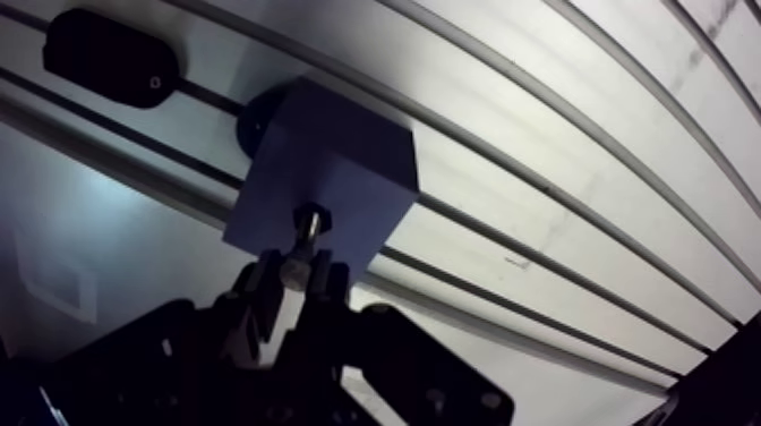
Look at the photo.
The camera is 9.4in above the tabletop.
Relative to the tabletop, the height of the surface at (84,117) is 0.0in.
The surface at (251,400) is 7.5in above the tabletop.
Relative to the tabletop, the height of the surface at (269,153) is 2.8in.
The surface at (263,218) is 2.8in above the tabletop.
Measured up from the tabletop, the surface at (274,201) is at 2.8in.
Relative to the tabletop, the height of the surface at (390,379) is 6.6in.
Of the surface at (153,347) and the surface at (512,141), the surface at (512,141) is lower.
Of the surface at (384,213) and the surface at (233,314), the surface at (233,314) is higher.
